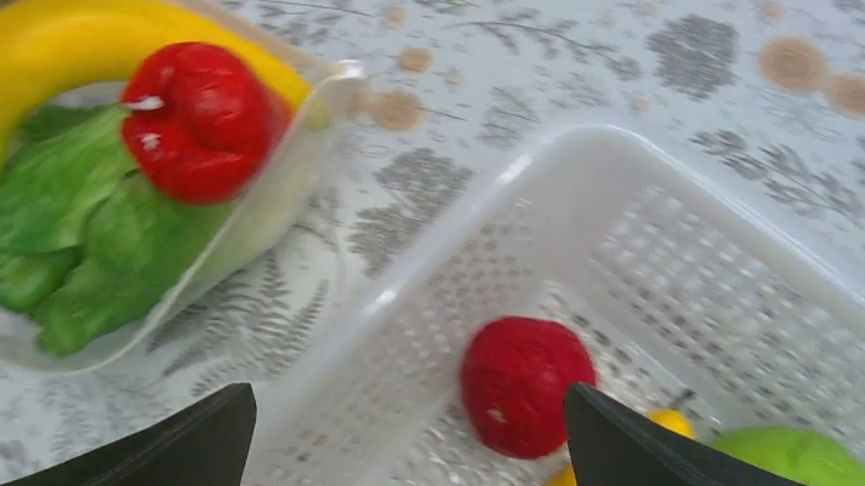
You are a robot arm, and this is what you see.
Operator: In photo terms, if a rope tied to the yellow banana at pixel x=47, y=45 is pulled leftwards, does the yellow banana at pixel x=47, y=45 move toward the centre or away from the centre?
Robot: Away from the centre.
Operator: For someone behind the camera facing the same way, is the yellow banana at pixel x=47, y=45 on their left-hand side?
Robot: Yes.
